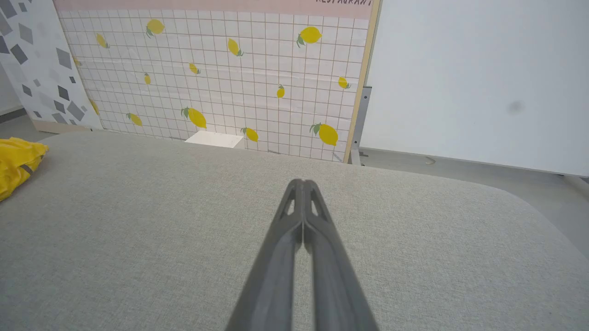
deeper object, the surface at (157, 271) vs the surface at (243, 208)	The surface at (243, 208).
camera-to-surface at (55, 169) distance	0.38 m.
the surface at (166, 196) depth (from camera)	0.33 m.
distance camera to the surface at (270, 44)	0.81 m.
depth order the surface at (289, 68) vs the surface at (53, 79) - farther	The surface at (53, 79).
